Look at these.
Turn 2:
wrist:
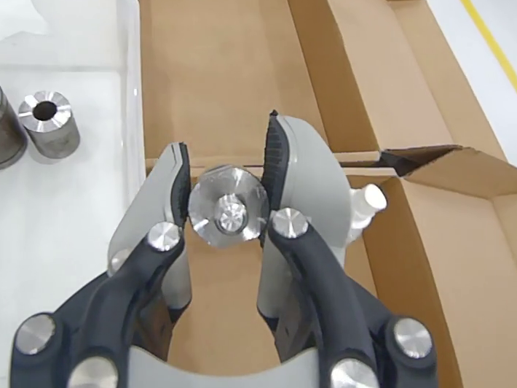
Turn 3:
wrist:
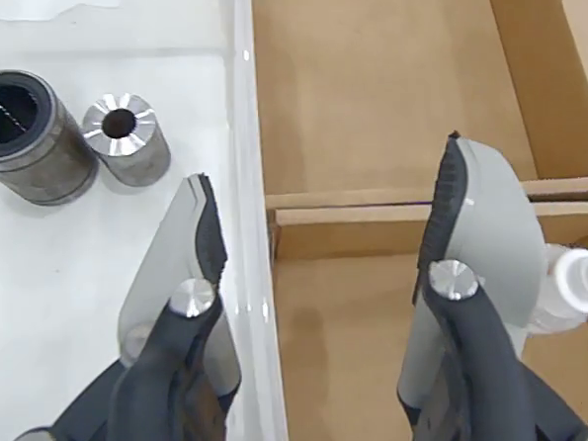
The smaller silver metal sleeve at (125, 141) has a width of 36 mm.
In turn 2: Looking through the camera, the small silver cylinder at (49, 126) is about 270 mm away.
